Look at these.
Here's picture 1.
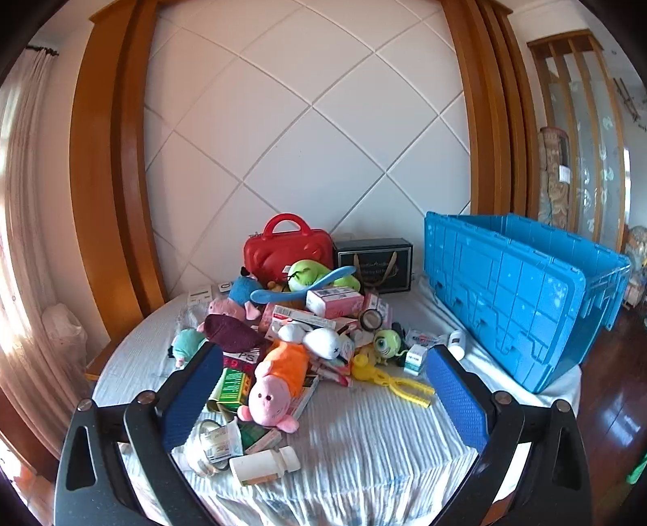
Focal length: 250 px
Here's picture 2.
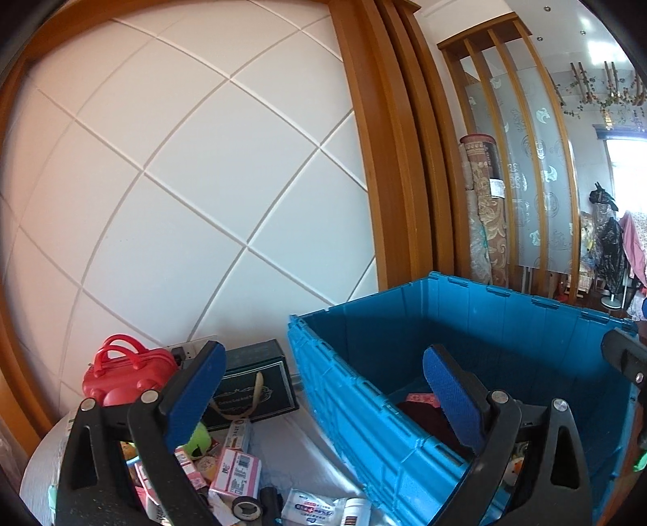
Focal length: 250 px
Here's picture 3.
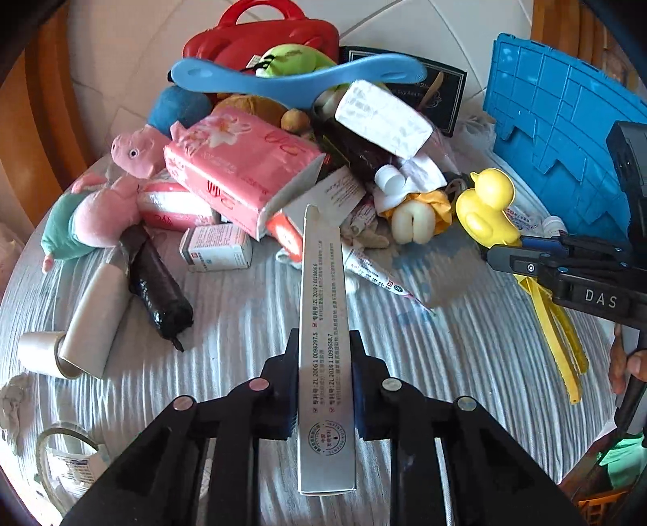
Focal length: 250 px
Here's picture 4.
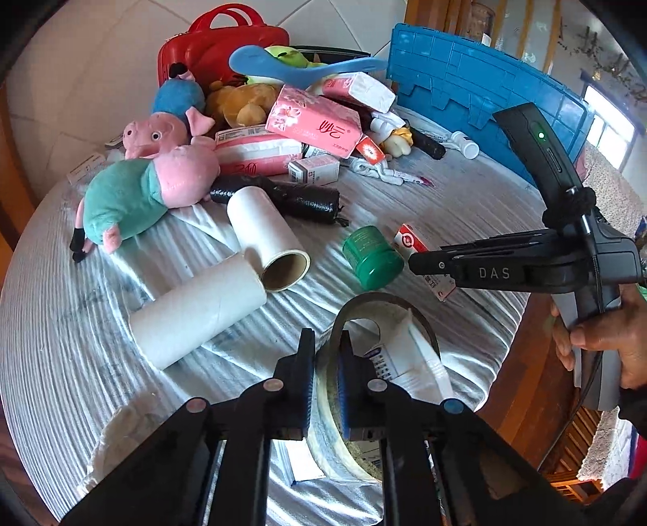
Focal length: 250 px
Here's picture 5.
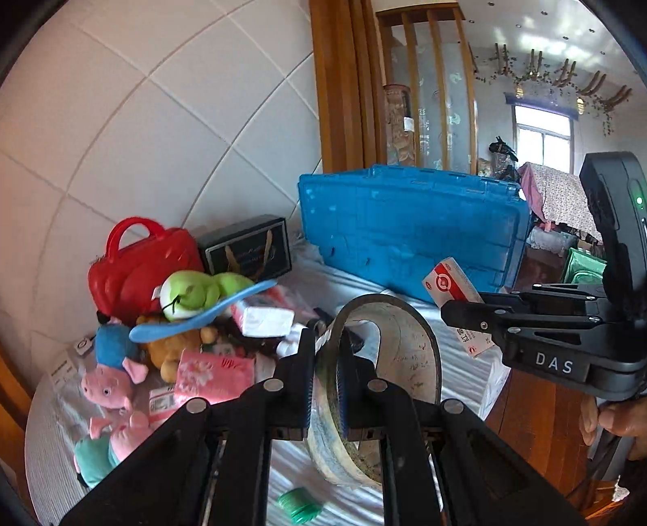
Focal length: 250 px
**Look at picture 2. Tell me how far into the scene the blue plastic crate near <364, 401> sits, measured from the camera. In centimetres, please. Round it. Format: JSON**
{"answer_cm": 23}

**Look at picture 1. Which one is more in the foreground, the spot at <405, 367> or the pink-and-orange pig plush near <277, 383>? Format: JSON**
{"answer": "pink-and-orange pig plush near <277, 383>"}

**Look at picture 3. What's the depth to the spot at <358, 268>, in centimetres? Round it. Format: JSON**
{"answer_cm": 18}

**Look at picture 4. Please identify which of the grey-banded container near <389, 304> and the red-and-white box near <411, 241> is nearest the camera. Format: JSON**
{"answer": "grey-banded container"}

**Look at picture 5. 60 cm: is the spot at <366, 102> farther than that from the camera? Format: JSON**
{"answer": true}

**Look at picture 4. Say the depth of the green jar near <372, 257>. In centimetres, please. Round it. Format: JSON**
{"answer_cm": 19}

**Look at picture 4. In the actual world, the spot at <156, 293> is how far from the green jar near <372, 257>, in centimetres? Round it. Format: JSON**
{"answer_cm": 19}

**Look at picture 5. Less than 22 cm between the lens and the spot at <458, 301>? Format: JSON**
{"answer": true}

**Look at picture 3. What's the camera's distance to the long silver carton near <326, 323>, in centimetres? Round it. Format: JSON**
{"answer_cm": 10}

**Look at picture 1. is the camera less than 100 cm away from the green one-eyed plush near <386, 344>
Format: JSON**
{"answer": true}

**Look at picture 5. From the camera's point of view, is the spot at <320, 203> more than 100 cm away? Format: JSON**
{"answer": false}

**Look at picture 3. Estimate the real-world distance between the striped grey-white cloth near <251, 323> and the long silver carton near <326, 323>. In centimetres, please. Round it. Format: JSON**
{"answer_cm": 10}

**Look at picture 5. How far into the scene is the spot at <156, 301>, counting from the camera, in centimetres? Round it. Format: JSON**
{"answer_cm": 44}

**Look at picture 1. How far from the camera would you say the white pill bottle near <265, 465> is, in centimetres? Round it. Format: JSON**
{"answer_cm": 27}

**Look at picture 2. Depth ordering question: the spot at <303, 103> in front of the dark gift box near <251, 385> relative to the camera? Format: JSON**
{"answer": false}

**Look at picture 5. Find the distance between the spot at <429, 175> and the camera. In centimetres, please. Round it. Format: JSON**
{"answer_cm": 77}

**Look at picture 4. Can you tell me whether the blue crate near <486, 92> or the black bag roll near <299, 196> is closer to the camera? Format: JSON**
{"answer": "black bag roll"}

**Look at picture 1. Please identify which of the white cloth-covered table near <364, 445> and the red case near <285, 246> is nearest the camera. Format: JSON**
{"answer": "white cloth-covered table"}

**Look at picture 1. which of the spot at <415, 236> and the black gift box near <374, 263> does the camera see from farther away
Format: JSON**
{"answer": "spot at <415, 236>"}

